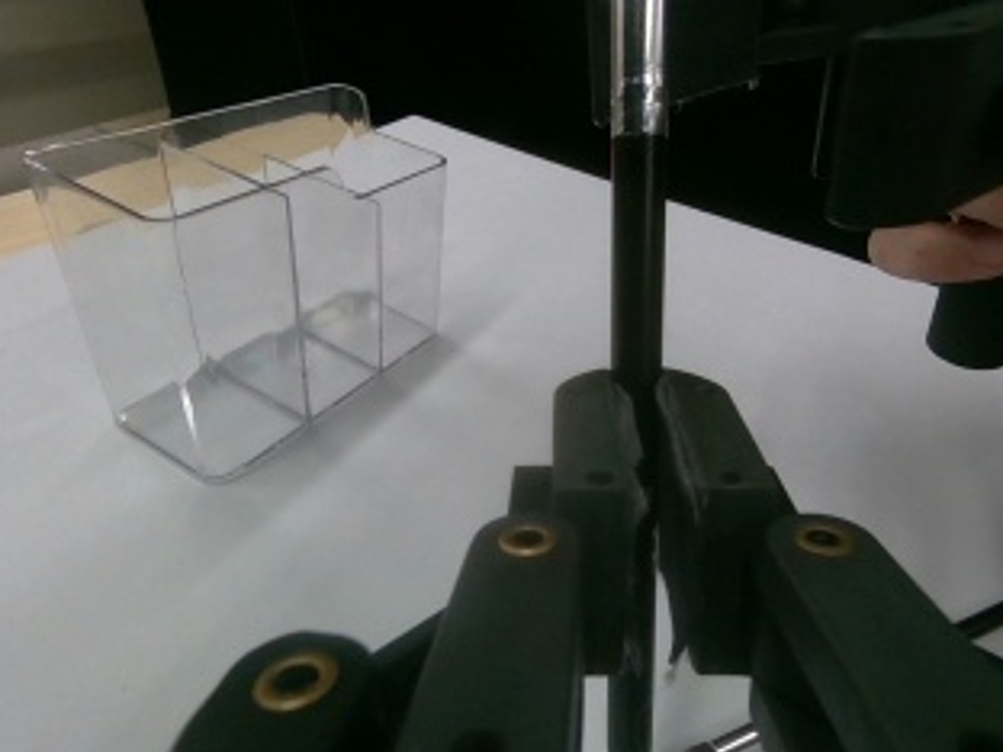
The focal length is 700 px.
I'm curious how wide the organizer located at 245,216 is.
approximately 0.132 metres
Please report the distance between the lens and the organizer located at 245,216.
approximately 0.201 metres
